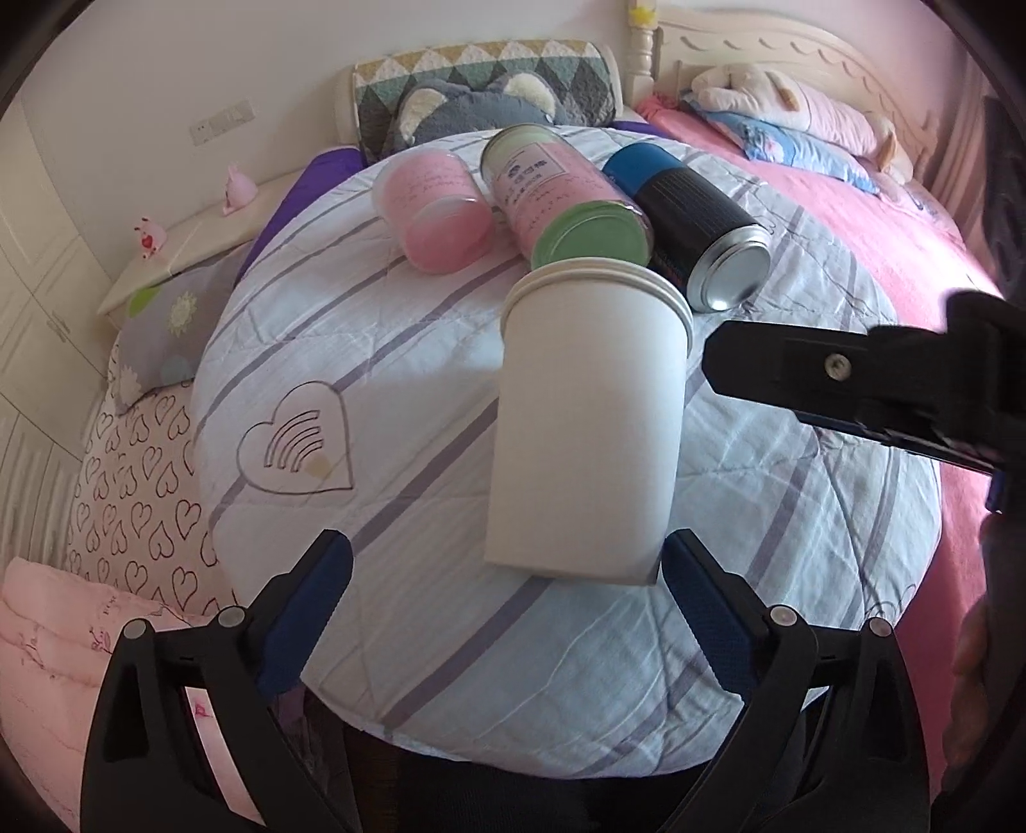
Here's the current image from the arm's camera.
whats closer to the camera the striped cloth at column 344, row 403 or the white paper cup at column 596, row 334 The white paper cup.
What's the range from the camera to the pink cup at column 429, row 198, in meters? Around 0.188 meters.
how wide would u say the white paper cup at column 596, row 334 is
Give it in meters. Around 0.056 meters.
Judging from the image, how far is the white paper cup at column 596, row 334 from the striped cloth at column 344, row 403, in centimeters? Around 12.5 centimeters.
